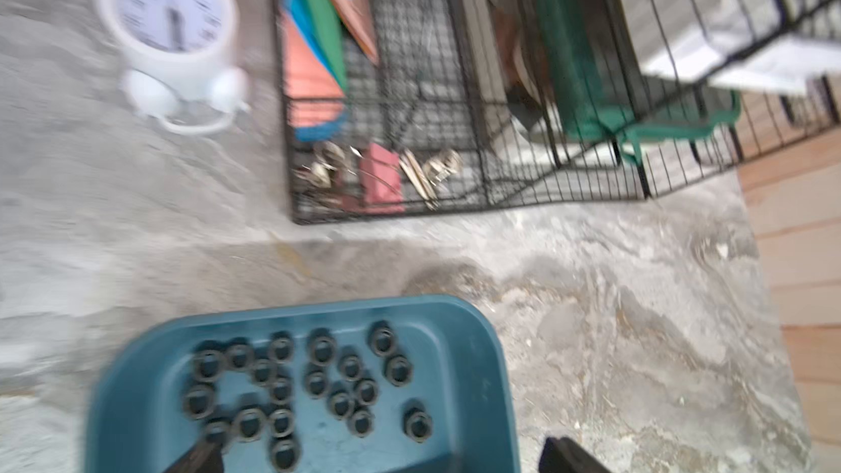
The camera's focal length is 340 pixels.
**I need the distance from the fingertips to the small white dial seen at (174, 17). Use a full sentence.**
Measured from the fingertips, the small white dial seen at (174, 17) is 303 mm away.

